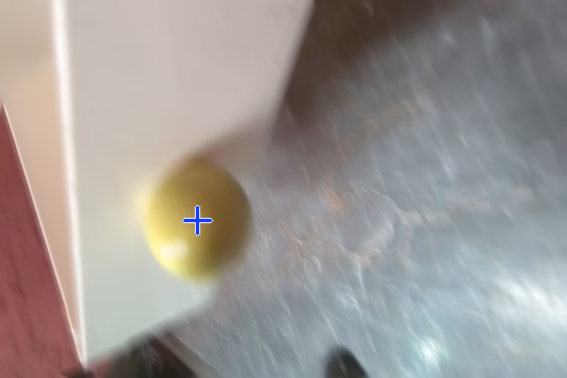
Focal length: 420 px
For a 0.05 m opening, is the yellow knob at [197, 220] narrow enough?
yes
